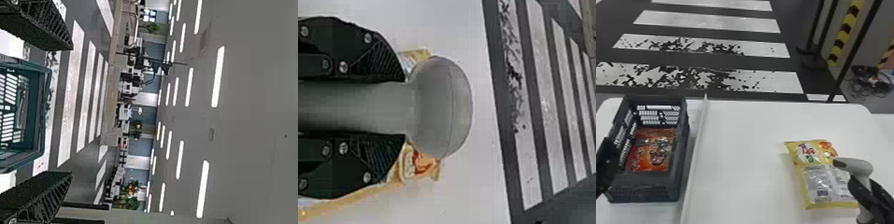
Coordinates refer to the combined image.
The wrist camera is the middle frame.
Of the spot at <397, 180> and the spot at <477, 186>, the one sitting further away is the spot at <477, 186>.
Looking at the spot at <569, 201> and the spot at <564, 46>, what sits nearer the lens is the spot at <569, 201>.
The spot at <477, 186> and the spot at <569, 201> are 323 cm apart.
Along the camera's viewing axis, the spot at <585, 196> is 395 cm out.
The distance between the lens and the spot at <504, 136> is 233 cm.
In camera coordinates, the spot at <422, 196> has a depth of 46 cm.
The straight-line distance between the spot at <504, 136> and the spot at <397, 180> is 204 cm.
